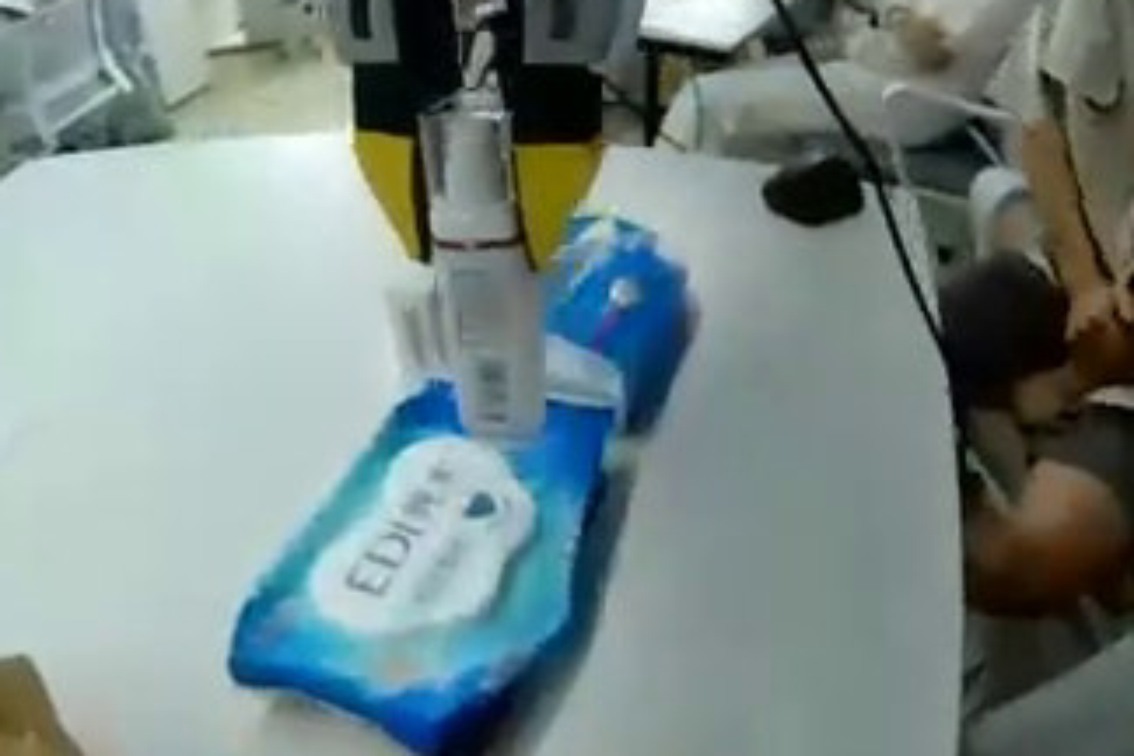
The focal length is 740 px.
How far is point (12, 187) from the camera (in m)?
0.814
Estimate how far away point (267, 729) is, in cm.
28.4
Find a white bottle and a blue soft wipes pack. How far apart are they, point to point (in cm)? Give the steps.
White bottle: pixel (477, 250), depth ≈ 21.1 cm
Blue soft wipes pack: pixel (432, 582), depth ≈ 28.5 cm
Difference across the image ≈ 11.0 cm
Depth difference = 28.5 − 21.1 = 7.4 cm
Straight-line distance = √(difference across the image² + depth difference²) = √(11.0² + 7.4²) = 13.3 cm
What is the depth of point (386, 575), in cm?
28.7
